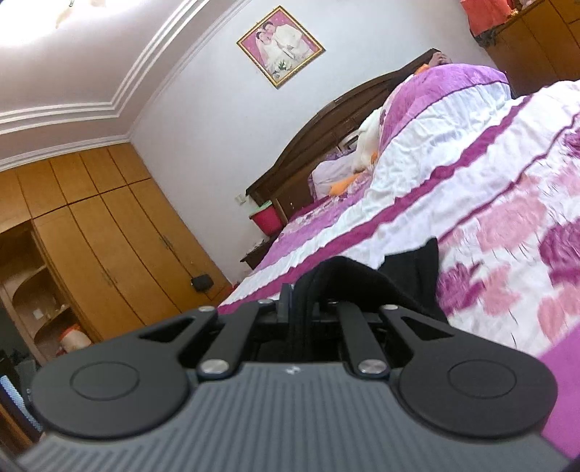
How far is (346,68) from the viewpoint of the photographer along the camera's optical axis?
1973 millimetres

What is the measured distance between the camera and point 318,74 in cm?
205.9

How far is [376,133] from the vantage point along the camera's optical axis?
146.6 cm

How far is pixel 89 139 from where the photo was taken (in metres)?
2.23

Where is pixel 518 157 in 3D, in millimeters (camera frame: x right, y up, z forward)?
(410, 123, 353)

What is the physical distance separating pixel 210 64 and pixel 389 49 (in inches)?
67.34

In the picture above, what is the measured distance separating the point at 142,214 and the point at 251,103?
156.4 cm

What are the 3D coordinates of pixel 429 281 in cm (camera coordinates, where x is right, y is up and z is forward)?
(17.2, -7.3, 30.7)

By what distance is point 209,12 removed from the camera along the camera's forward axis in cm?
186.2

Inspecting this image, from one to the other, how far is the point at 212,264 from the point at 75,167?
187.5 cm

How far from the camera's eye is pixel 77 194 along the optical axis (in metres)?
1.89

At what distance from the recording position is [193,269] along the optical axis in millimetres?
2645

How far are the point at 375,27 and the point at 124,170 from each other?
2913 millimetres

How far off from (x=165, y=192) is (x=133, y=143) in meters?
0.81

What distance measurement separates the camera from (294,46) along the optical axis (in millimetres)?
2020

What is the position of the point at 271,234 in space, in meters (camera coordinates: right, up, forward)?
(-0.205, -0.088, 2.403)

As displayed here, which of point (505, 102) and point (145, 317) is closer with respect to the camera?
point (505, 102)

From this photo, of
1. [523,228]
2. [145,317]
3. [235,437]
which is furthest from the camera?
[145,317]

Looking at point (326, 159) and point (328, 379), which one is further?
point (326, 159)

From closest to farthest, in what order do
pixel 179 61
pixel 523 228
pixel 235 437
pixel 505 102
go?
pixel 235 437
pixel 523 228
pixel 505 102
pixel 179 61

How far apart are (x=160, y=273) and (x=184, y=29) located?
2.35m

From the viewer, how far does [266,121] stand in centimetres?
232.0

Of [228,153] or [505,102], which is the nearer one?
[505,102]
